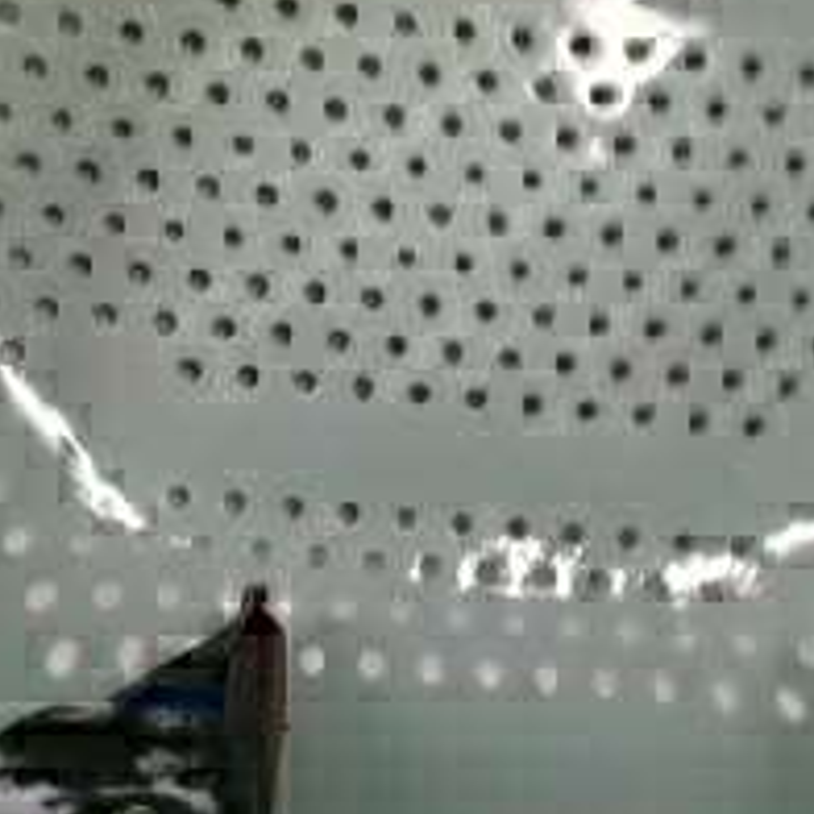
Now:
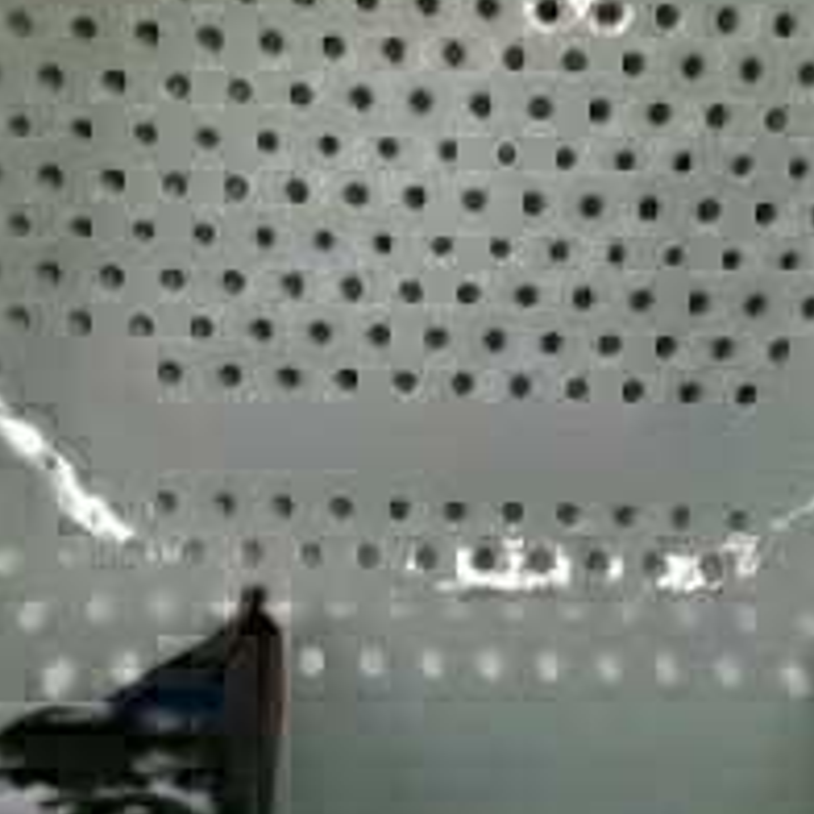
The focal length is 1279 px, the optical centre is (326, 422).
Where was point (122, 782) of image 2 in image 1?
on the gripper
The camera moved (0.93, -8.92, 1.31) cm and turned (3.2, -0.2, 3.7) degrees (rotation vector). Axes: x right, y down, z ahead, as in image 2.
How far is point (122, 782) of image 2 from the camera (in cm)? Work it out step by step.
Same point in image 1: it moves with the camera, so can't triangulate
Depth ≈ 11.0 cm
